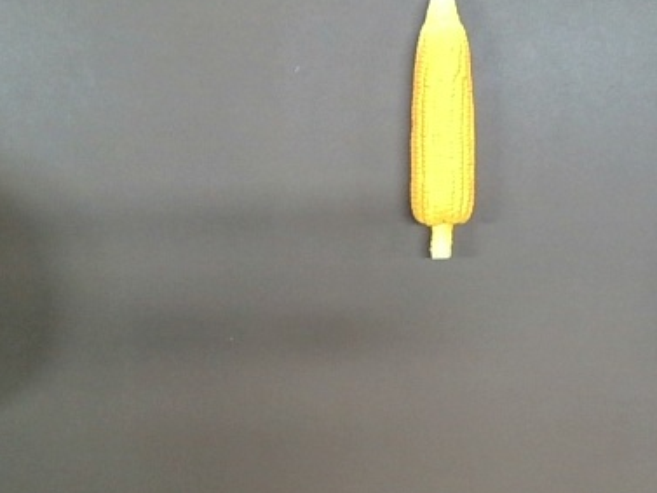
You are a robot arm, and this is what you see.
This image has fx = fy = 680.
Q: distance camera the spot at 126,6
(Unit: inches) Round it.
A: The spot at 126,6 lies at roughly 22 inches from the camera.
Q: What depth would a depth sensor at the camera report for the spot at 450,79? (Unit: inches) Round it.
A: The spot at 450,79 is at a depth of 20 inches.
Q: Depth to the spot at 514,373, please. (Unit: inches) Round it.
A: The spot at 514,373 appears at a camera distance of 23 inches.
